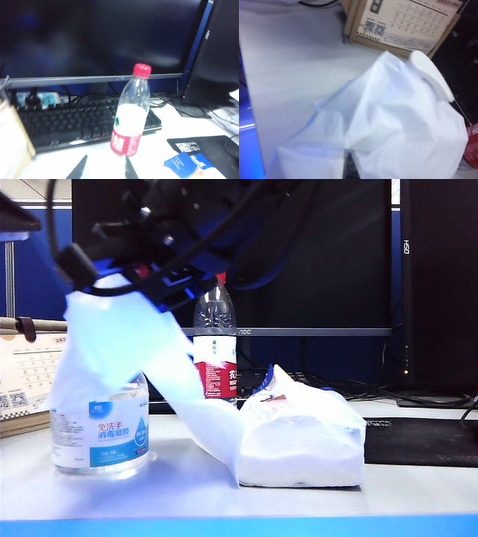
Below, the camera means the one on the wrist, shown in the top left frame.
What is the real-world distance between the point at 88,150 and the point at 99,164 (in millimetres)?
47

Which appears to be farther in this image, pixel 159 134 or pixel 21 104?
pixel 159 134

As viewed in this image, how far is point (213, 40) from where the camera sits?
57.3cm

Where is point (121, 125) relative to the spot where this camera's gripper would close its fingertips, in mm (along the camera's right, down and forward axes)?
(8, 32, 236)

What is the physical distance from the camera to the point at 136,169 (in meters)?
0.374

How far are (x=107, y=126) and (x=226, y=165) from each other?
324 mm

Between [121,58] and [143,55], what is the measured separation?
0.249 ft

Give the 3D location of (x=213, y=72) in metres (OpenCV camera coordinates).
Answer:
(0.335, -0.064, 0.629)

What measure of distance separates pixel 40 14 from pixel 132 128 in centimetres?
27.1

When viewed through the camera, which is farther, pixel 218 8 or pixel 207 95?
pixel 207 95

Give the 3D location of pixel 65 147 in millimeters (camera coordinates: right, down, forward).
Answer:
(-132, 132, 392)

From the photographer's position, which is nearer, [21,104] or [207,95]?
[21,104]

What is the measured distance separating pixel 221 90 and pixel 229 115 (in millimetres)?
100

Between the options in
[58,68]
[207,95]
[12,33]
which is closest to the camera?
[12,33]

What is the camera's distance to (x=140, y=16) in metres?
0.436

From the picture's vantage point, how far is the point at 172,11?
0.487 m

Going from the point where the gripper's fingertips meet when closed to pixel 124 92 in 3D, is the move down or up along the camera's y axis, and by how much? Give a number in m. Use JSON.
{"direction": "up", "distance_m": 0.033}

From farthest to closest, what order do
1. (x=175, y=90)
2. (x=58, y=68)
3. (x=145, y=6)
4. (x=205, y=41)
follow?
(x=175, y=90) > (x=205, y=41) > (x=145, y=6) > (x=58, y=68)

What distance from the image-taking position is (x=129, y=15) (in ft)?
1.361

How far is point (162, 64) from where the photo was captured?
1.853 feet

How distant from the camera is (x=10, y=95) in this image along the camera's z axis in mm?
421

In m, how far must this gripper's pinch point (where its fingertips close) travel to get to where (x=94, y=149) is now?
0.330

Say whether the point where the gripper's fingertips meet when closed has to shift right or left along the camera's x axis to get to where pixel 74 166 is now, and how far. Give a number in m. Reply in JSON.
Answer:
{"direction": "left", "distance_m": 0.090}

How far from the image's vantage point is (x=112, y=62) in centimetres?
44.5

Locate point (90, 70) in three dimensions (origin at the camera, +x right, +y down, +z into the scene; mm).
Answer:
(-80, -48, 416)

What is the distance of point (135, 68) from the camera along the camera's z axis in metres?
0.306

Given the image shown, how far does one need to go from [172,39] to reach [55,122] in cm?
42.1
